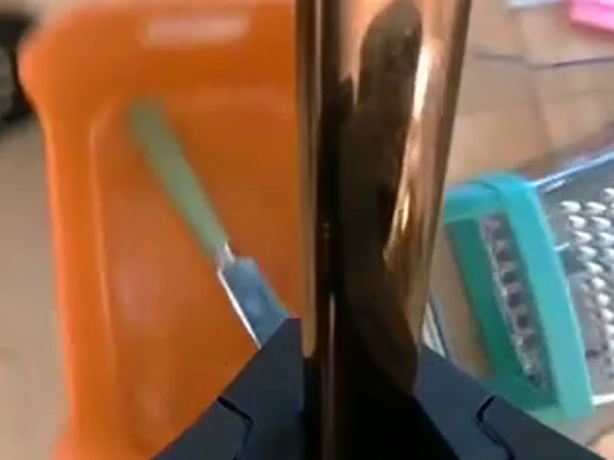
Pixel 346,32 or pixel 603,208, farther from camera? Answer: Pixel 603,208.
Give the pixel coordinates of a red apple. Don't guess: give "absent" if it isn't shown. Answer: absent
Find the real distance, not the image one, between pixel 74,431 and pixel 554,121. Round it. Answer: Approx. 0.30 meters.
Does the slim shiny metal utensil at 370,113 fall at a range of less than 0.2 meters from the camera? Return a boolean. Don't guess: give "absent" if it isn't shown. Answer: True
